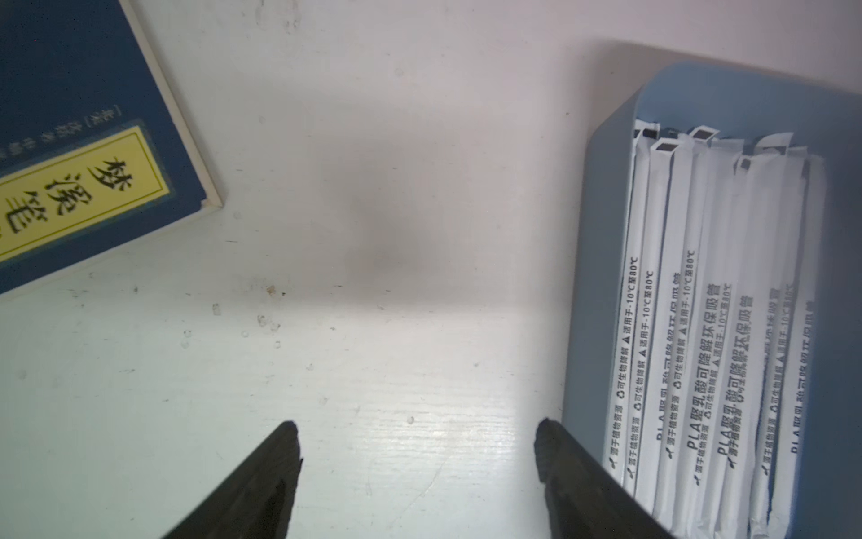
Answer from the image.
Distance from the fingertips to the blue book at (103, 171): 17 cm.
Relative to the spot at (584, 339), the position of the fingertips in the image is lower.
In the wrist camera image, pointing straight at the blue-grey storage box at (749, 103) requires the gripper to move up.
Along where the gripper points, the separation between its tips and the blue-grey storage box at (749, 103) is 11 cm.
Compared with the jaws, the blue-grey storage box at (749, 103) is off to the right.
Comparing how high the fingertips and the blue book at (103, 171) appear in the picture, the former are lower.
